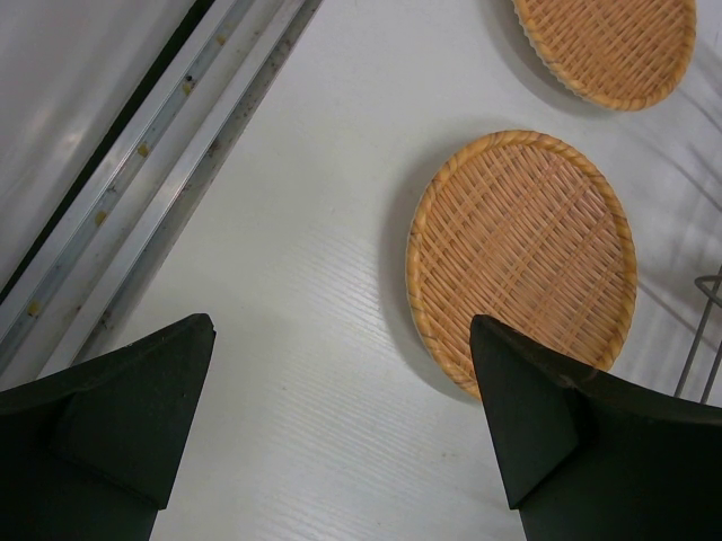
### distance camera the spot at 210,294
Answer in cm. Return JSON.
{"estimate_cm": 22.7}

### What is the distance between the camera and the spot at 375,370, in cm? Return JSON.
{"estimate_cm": 25.5}

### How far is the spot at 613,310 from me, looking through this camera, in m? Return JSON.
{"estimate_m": 0.298}

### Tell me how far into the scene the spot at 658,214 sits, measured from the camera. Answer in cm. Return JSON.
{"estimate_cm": 34.0}

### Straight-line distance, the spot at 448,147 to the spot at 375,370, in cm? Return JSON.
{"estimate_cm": 14.6}

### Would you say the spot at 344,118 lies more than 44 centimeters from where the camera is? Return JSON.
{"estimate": false}

